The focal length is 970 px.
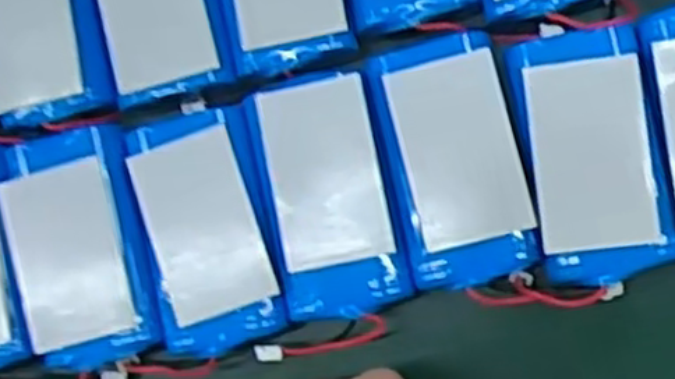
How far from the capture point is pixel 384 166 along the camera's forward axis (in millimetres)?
267

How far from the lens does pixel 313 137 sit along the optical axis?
27.0cm

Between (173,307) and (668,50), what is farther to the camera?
(173,307)

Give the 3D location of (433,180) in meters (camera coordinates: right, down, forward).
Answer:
(0.026, -0.002, 0.265)

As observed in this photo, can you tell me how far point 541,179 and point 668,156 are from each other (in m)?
0.034

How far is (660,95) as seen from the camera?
25.5 cm

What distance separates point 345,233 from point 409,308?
42 mm

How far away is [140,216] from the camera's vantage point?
283 millimetres

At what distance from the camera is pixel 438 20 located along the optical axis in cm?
27.1

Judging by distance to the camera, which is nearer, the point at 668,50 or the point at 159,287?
the point at 668,50

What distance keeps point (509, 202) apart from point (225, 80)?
8.9 centimetres

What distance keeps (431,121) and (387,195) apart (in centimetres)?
2.4

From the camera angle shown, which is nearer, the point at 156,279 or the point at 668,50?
the point at 668,50

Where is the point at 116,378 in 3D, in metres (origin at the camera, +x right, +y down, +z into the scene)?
(-0.065, 0.056, 0.292)

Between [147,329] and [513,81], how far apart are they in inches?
4.97

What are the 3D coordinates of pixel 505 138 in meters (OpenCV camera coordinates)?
(0.046, -0.014, 0.263)

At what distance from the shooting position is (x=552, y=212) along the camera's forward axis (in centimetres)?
25.9

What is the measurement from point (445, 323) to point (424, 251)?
36mm

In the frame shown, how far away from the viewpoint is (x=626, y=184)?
257 millimetres

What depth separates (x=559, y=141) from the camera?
26.0cm

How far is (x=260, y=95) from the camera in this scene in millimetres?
273
